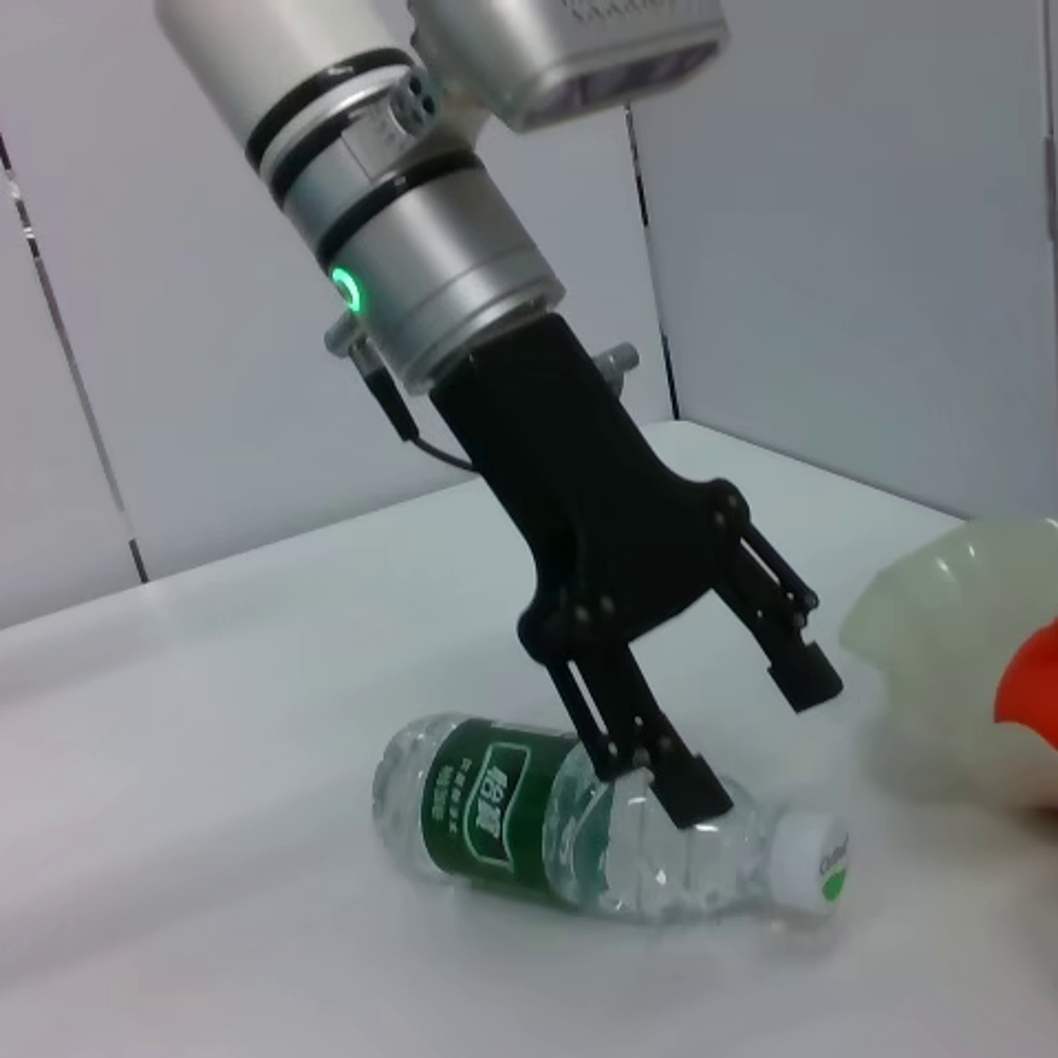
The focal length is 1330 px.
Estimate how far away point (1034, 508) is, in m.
0.711
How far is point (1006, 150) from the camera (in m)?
0.651
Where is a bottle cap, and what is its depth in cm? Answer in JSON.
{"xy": [810, 854], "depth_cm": 43.3}
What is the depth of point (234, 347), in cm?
88.5
